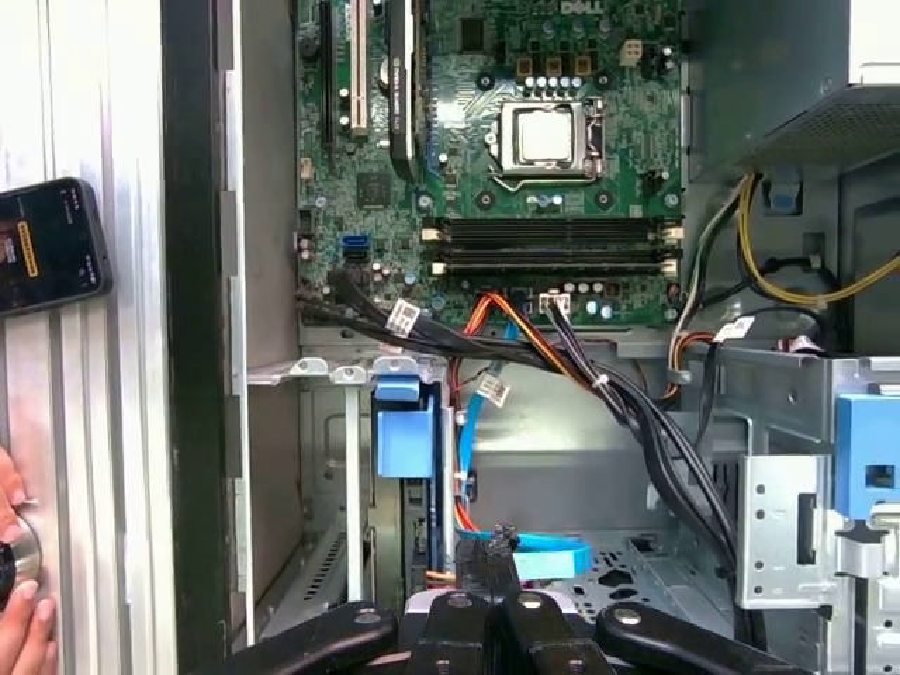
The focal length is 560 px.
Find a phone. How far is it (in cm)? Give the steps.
Position in the image: (48, 246)
Endpoints: (32, 185), (59, 305)
Apparent span = sqrt((59 - 32)^2 + (305 - 185)^2) = 123 px
Actual span ≈ 8.0 cm
Distance = focal length * actual span / apparent span = 560 * 8.0 / 123 = 36.4 cm
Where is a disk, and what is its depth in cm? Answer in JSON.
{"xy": [398, 422], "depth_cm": 22.0}
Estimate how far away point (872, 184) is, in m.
0.334
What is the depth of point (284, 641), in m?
0.096
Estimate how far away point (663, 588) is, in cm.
30.2
